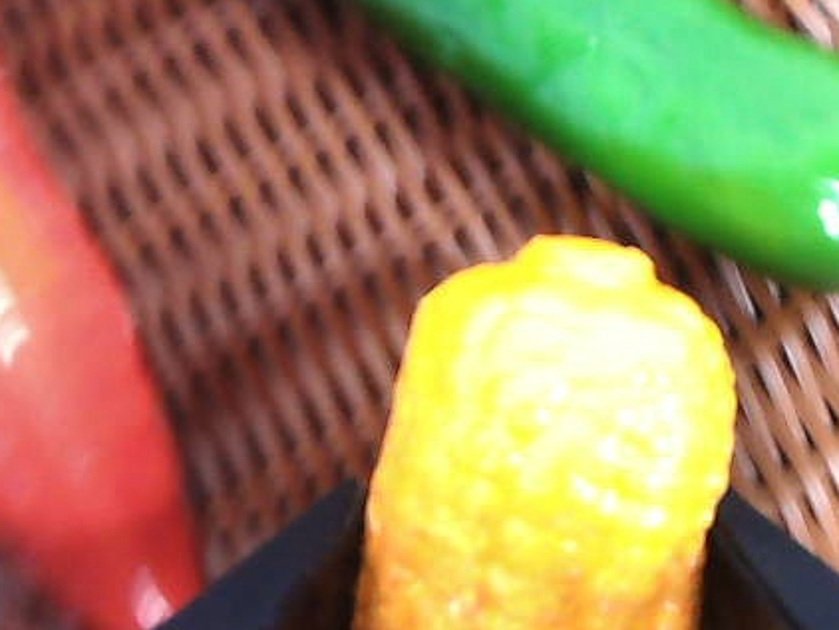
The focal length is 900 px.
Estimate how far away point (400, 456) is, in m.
0.093
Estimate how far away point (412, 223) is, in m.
0.148
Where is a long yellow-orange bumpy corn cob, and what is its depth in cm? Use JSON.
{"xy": [543, 501], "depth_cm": 8.5}
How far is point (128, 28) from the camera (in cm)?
14.8
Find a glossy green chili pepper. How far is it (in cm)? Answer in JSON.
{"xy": [613, 52], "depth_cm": 12.2}
